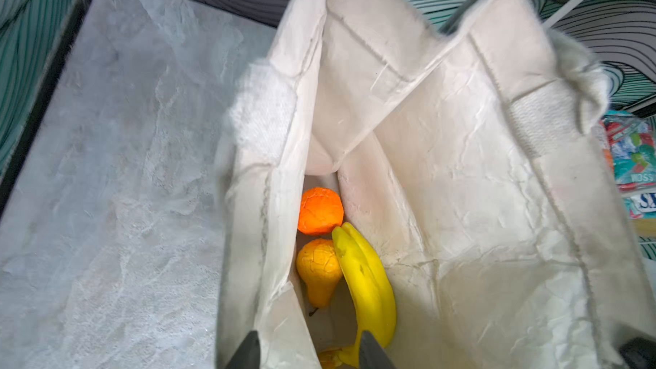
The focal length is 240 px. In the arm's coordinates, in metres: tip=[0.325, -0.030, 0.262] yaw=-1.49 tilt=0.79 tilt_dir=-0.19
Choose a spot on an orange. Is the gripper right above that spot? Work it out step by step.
Orange: at (320, 205)
Where the gripper would land: (257, 297)
Error right in the image ~ 0.073 m
Error up in the image ~ 0.109 m
Image right, in the arm's axes = (cos(yaw), sin(yaw)) = (cos(-1.49), sin(-1.49)) = (0.081, -0.997)
Image up, in the arm's axes = (-sin(yaw), cos(yaw)) = (0.997, 0.081)
Move = error right * image right + error up * image up = 0.073 * (0.081, -0.997) + 0.109 * (0.997, 0.081) = (0.115, -0.064) m
Goal = tip + move = (0.325, -0.030) + (0.115, -0.064) = (0.440, -0.094) m
Length of the move = sqrt(0.115**2 + (-0.064)**2) = 0.132 m
Lined up (within 0.02 m)? 0.132 >= 0.02, so no
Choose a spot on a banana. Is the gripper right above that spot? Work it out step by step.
Banana: at (359, 260)
Where the gripper would land: (257, 297)
Error right in the image ~ 0.106 m
Error up in the image ~ 0.041 m
Image right, in the arm's axes = (cos(yaw), sin(yaw)) = (cos(-1.49), sin(-1.49)) = (0.081, -0.997)
Image up, in the arm's axes = (-sin(yaw), cos(yaw)) = (0.997, 0.081)
Move = error right * image right + error up * image up = 0.106 * (0.081, -0.997) + 0.041 * (0.997, 0.081) = (0.049, -0.102) m
Goal = tip + move = (0.325, -0.030) + (0.049, -0.102) = (0.374, -0.132) m
Length of the move = sqrt(0.049**2 + (-0.102)**2) = 0.113 m
Lined up (within 0.02 m)? 0.113 >= 0.02, so no
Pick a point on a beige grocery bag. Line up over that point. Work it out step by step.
Beige grocery bag: at (445, 122)
Where the gripper would land: (257, 297)
Error right in the image ~ 0.122 m
Error up in the image ~ 0.131 m
Image right, in the arm's axes = (cos(yaw), sin(yaw)) = (cos(-1.49), sin(-1.49)) = (0.081, -0.997)
Image up, in the arm's axes = (-sin(yaw), cos(yaw)) = (0.997, 0.081)
Move = error right * image right + error up * image up = 0.122 * (0.081, -0.997) + 0.131 * (0.997, 0.081) = (0.140, -0.111) m
Goal = tip + move = (0.325, -0.030) + (0.140, -0.111) = (0.465, -0.141) m
Length of the move = sqrt(0.140**2 + (-0.111)**2) = 0.179 m
Lined up to begin with (within 0.02 m)? 0.179 >= 0.02, so no
